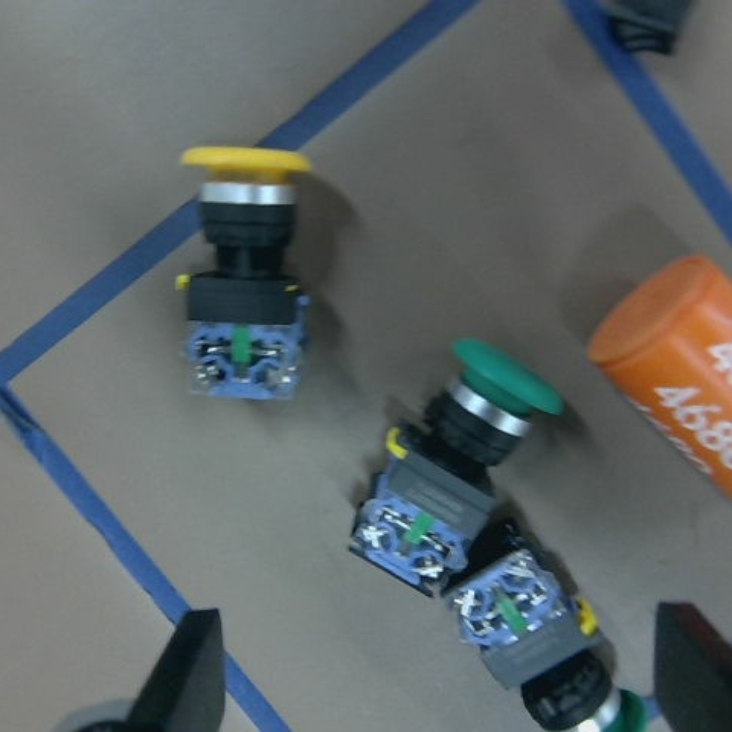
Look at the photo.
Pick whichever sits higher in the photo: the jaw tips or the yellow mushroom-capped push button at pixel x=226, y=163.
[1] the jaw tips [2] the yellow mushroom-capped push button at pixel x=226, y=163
2
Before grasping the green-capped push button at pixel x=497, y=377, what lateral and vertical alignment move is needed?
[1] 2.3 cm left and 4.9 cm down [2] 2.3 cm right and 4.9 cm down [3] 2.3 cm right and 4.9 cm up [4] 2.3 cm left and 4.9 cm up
3
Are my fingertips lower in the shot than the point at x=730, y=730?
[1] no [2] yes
1
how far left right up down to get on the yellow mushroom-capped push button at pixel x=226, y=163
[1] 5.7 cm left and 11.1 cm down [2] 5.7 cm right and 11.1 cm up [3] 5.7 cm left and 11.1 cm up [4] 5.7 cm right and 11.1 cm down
3
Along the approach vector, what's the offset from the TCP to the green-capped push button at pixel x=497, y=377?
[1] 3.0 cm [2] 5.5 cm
2
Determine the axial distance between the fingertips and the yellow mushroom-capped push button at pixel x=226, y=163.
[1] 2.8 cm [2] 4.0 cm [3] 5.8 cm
3
